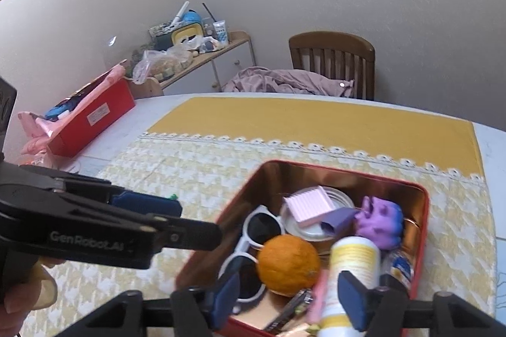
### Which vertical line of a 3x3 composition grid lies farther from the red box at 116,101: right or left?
Right.

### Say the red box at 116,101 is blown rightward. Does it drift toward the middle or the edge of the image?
The middle.

